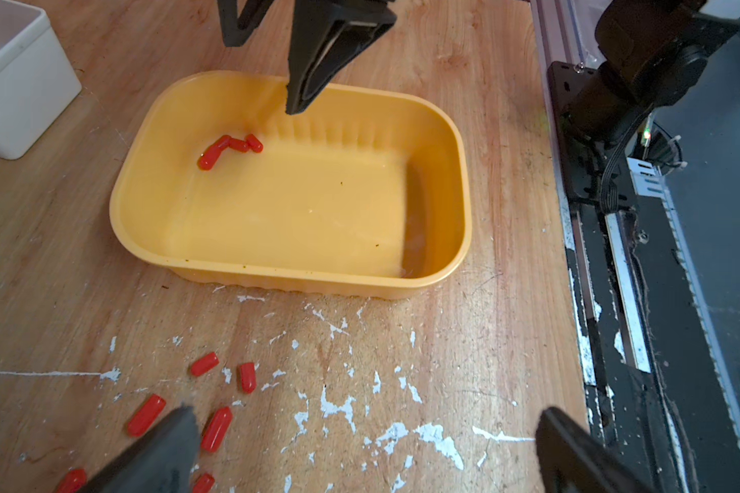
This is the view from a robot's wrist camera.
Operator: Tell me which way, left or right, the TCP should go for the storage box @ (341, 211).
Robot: Left
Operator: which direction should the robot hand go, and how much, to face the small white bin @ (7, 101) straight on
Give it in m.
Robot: Left 0.283 m / up 0.049 m
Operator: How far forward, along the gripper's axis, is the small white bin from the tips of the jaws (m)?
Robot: Roughly 0.224 m
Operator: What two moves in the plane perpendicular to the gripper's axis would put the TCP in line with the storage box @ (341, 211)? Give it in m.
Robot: Left 0.019 m / down 0.040 m
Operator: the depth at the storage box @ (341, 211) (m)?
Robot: Roughly 0.311 m
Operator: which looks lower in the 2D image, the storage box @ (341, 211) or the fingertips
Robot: The fingertips
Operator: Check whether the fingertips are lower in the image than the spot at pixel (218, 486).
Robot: No
